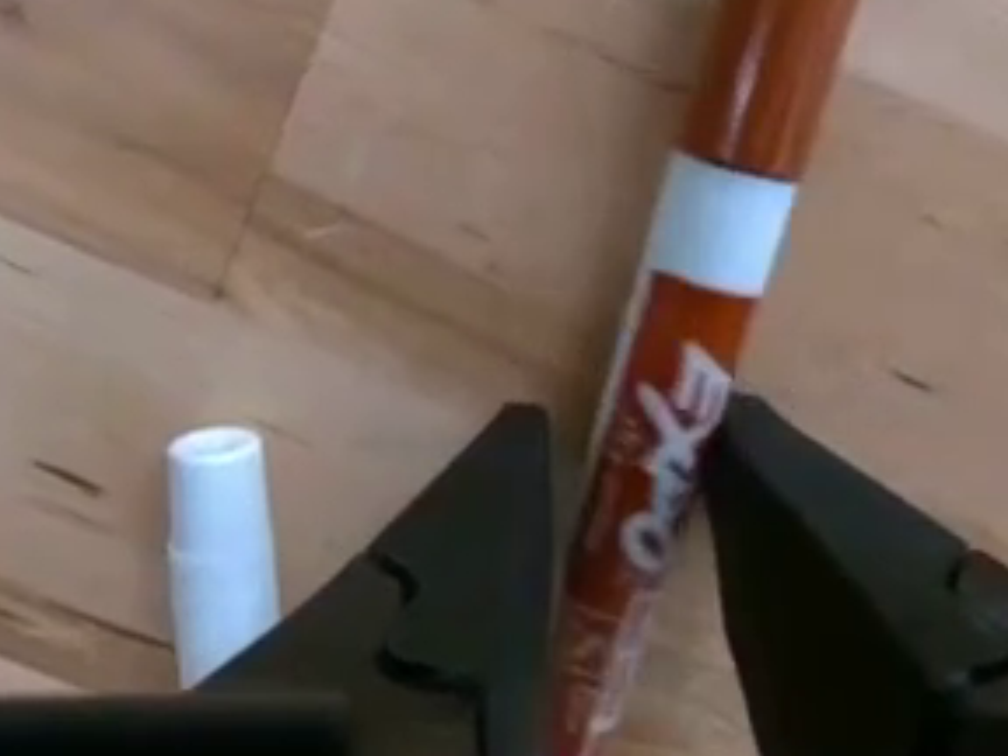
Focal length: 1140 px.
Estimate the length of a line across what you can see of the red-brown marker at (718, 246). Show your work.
True size ≈ 1.0 cm
Edge pixels: (653, 226), (776, 265)
Apparent size = √((776 − 653)² + (265 − 226)²) = 129 px
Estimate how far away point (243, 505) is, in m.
0.089
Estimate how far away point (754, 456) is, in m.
0.089
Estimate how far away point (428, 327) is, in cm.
8.7
